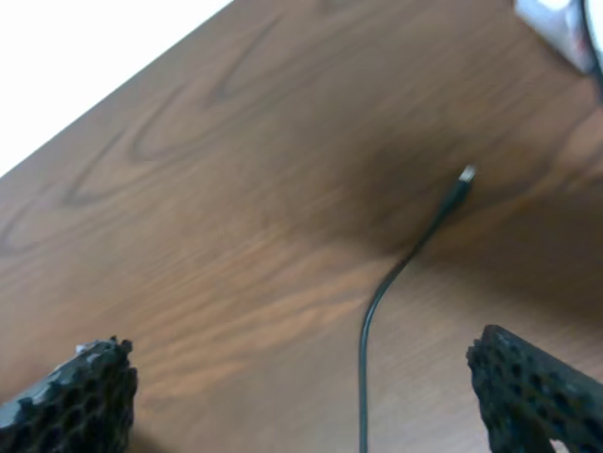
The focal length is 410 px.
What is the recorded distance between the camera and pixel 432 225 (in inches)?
11.22

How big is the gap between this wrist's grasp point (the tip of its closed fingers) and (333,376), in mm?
198

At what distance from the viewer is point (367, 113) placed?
332mm

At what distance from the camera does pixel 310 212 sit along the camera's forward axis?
12.79 inches

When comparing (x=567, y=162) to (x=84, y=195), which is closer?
(x=567, y=162)

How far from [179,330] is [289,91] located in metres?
0.232

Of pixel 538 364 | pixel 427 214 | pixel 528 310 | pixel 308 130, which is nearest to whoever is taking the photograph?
pixel 538 364

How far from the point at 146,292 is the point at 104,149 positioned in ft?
0.613

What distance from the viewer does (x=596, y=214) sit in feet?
0.819

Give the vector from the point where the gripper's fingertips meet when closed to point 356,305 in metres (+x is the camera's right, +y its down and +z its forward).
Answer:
(0.041, 0.021, 0.194)

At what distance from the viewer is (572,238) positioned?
0.250m

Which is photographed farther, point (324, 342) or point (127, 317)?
point (127, 317)

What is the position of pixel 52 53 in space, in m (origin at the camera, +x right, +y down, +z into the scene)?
(-0.254, -0.176, 0.404)

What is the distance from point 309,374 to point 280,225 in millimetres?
116

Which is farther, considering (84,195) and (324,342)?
(84,195)

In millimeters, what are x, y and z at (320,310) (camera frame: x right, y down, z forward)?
(14, 61, 297)

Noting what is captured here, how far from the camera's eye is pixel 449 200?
0.936 ft

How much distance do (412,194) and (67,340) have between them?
13.52 inches

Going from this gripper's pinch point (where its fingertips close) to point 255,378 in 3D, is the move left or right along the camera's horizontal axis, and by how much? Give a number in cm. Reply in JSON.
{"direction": "left", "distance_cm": 3.1}

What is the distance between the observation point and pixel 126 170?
42.5cm

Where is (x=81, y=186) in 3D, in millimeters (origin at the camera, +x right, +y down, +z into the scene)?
(-245, -44, 444)

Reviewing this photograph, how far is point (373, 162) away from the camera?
317 mm

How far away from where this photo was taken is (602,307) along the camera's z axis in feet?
0.769

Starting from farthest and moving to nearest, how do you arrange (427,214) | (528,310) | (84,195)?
(84,195), (427,214), (528,310)

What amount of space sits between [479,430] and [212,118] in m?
0.370

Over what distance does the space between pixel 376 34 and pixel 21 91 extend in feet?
1.211

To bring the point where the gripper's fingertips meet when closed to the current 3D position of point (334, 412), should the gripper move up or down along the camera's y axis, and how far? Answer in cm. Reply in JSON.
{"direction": "down", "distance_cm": 8.9}
